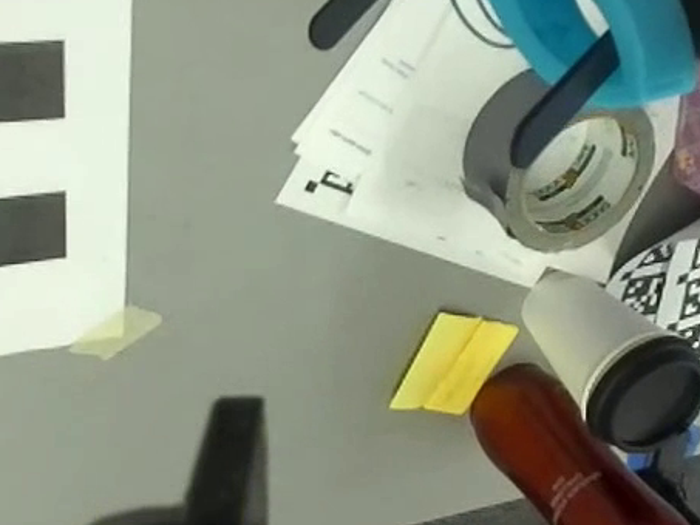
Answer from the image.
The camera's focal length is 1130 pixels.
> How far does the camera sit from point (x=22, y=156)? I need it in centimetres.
54.7 centimetres
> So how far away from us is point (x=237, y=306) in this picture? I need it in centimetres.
65.1 centimetres
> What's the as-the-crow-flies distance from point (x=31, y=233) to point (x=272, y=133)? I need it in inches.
5.3 inches
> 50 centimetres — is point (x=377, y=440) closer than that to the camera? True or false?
false
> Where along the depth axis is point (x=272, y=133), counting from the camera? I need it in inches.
23.6 inches
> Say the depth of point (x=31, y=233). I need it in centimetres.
57.1 centimetres
